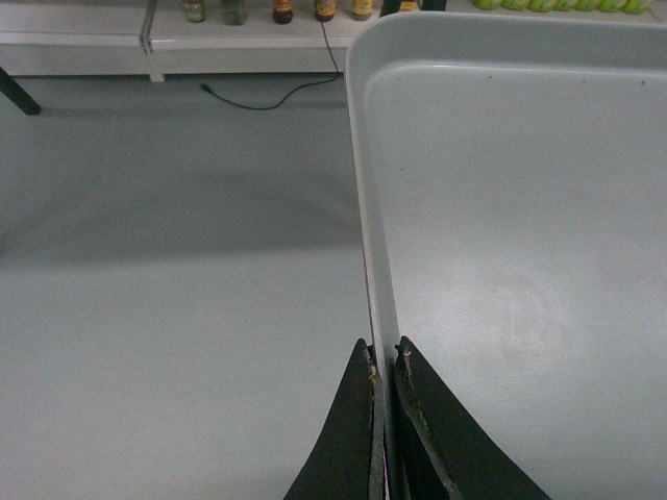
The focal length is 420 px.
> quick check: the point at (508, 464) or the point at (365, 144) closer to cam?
The point at (508, 464).
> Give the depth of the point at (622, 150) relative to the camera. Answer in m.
0.151 m.
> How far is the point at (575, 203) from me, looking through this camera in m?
0.141 m.
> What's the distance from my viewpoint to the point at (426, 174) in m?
0.133 m.
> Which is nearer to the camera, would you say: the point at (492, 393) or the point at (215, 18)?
The point at (492, 393).
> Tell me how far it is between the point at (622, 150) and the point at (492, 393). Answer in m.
0.107 m.
